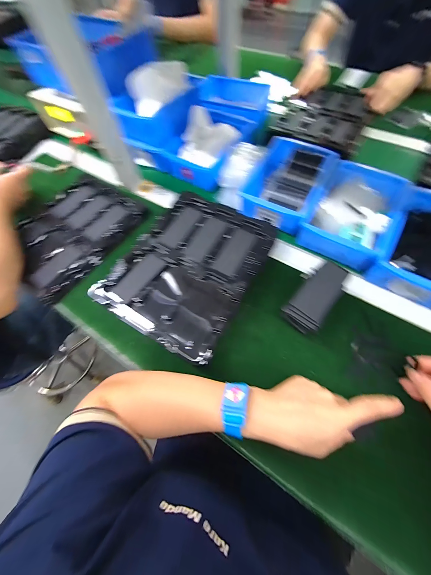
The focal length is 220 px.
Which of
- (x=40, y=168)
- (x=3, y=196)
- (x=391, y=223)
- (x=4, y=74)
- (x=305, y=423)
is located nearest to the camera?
(x=305, y=423)

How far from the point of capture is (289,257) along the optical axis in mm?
424

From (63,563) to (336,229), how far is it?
1.676 feet

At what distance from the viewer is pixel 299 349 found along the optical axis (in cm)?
34.0

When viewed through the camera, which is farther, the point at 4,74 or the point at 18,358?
the point at 4,74

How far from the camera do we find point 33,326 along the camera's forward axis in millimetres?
590

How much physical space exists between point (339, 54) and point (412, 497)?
122.5 cm

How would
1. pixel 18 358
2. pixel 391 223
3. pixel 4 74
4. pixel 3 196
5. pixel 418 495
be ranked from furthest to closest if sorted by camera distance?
pixel 4 74, pixel 18 358, pixel 3 196, pixel 391 223, pixel 418 495

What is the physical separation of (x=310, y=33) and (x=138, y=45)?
2.104 feet

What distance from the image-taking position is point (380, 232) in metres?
0.372

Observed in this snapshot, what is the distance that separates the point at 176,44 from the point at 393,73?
879 mm

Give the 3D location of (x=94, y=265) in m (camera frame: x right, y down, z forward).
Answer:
(-0.242, -0.044, 0.432)

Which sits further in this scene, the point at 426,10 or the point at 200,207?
the point at 426,10

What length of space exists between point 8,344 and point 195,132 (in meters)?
0.714

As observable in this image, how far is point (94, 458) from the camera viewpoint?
20.7 centimetres

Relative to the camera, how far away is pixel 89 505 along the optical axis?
176 millimetres

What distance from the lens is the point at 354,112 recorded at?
1.951 feet

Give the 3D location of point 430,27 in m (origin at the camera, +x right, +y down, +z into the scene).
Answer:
(0.642, -0.776, 0.644)

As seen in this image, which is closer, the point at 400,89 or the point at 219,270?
the point at 219,270

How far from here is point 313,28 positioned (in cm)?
73.5

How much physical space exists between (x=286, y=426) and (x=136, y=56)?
2.660 feet

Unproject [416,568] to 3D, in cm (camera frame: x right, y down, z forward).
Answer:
(22.4, 31.3, 24.0)

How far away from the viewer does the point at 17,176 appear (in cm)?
47.2
